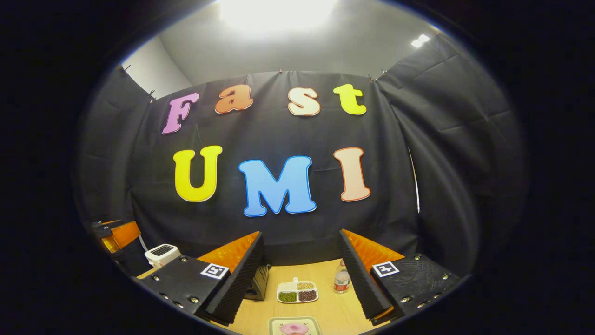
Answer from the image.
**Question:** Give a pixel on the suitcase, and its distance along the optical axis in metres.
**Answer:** I can't spot any suitcase.

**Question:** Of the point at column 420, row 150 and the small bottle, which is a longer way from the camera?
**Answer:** The point at column 420, row 150

